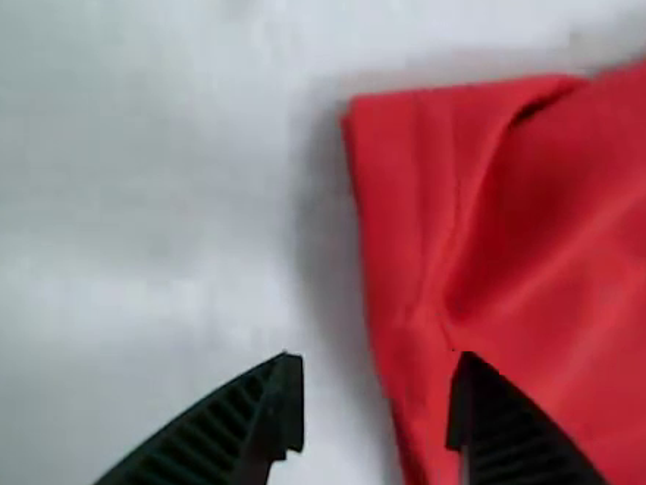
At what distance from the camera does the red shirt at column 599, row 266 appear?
0.149 m
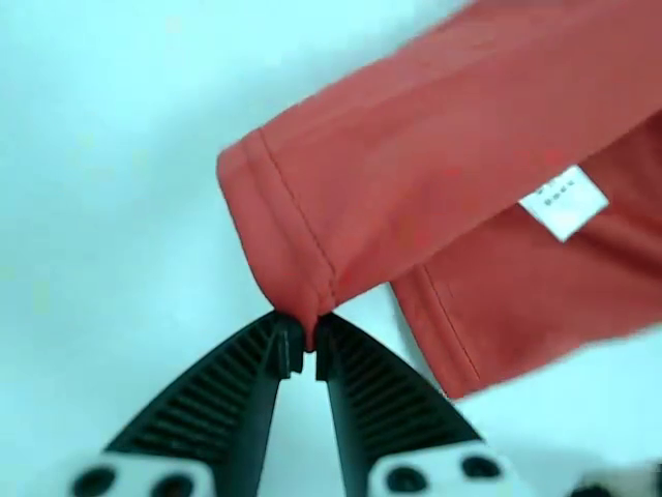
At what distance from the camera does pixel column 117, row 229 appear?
0.244 m
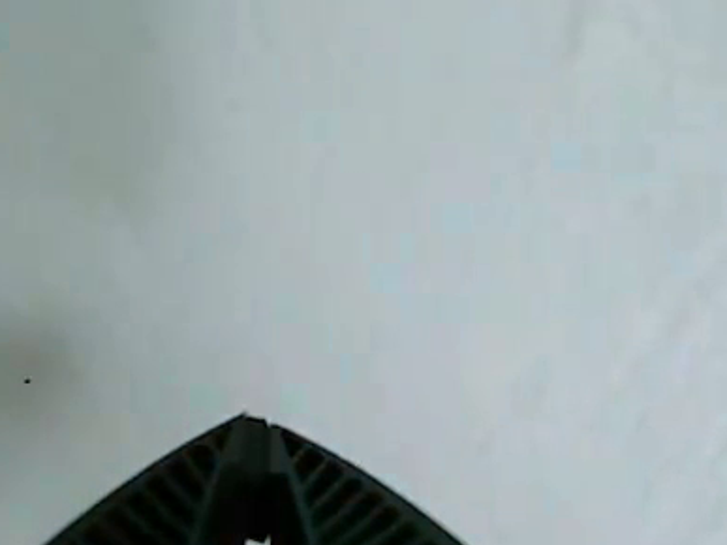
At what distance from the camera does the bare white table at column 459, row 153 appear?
0.152 m
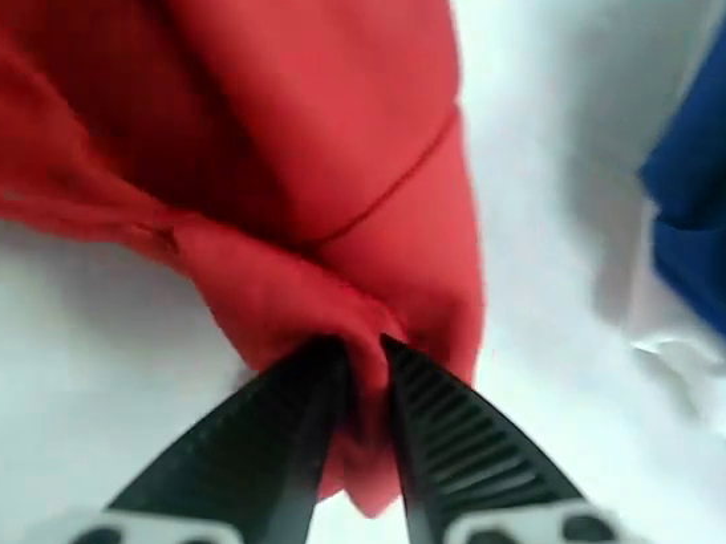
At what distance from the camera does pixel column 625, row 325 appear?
0.168 m
